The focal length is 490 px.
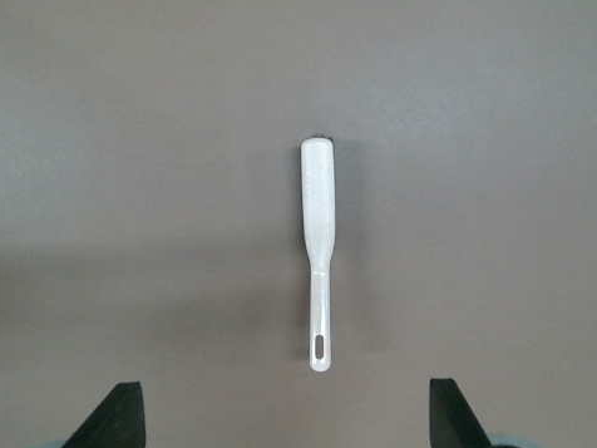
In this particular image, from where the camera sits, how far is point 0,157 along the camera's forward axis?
0.661 m

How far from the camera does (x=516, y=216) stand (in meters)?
0.613

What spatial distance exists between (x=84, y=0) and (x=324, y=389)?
60.1cm

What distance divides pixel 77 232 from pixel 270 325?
0.289 meters

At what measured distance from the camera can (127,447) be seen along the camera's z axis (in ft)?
0.460

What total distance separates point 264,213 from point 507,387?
401mm

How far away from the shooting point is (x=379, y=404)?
0.663 metres

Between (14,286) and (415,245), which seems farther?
(14,286)

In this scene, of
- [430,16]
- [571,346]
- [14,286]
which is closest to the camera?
[430,16]

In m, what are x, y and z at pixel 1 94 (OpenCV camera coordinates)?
(-0.392, -0.171, 0.649)

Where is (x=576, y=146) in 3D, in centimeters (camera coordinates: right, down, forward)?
(35.2, -9.8, 59.4)

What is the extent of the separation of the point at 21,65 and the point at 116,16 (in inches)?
5.60

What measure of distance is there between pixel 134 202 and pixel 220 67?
0.692ft

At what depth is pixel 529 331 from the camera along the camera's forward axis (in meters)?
0.632

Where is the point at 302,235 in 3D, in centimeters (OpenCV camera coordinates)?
(0.6, 1.5, 63.9)

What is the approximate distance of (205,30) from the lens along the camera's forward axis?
61.5 centimetres

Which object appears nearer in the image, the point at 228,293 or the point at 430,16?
the point at 430,16

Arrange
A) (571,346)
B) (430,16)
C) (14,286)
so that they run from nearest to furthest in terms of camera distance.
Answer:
(430,16) → (571,346) → (14,286)

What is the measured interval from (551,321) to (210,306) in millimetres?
455

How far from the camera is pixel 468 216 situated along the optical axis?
0.619 m

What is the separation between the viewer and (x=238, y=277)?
657 millimetres

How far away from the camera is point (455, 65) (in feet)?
1.948

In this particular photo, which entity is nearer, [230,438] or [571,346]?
[571,346]
